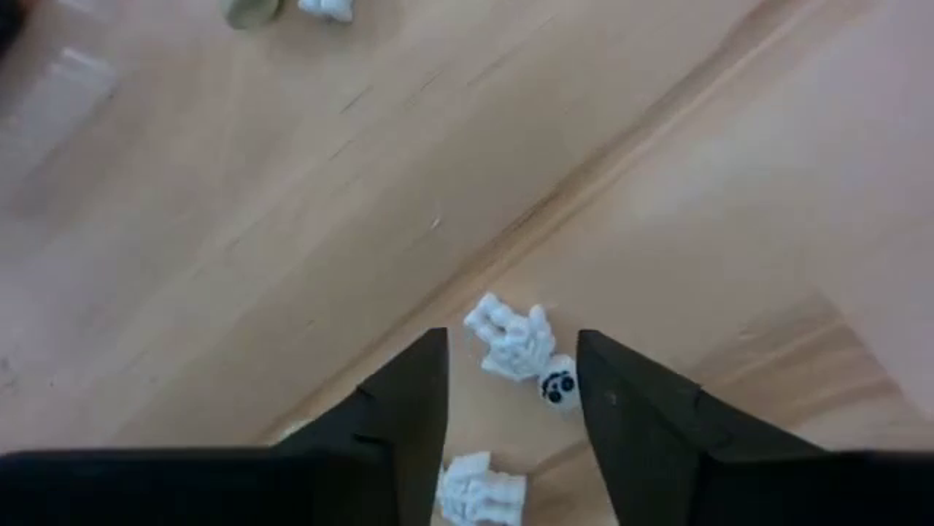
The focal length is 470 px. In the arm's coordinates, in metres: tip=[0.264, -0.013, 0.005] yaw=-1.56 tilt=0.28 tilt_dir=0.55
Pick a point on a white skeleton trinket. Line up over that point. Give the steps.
White skeleton trinket: pixel (514, 339)
Where the gripper would land: (518, 332)
Error right in the picture ≈ -0.001 m
Error up in the picture ≈ -0.001 m
Picture right, in the arm's axes = (cos(yaw), sin(yaw)) = (cos(-1.56), sin(-1.56)) = (0.011, -1.000)
Picture up, in the arm's axes = (-sin(yaw), cos(yaw)) = (1.000, 0.011)
Move = error right * picture right + error up * picture up = -0.001 * (0.011, -1.000) + (-0.001) * (1.000, 0.011) = (-0.001, 0.001) m
New position = tip + move = (0.264, -0.013) + (-0.001, 0.001) = (0.263, -0.012) m
Length of the move = sqrt((-0.001)^2 + 0.001^2) = 0.001 m
Already lined up (within 0.02 m)? 0.001 < 0.02, so yes
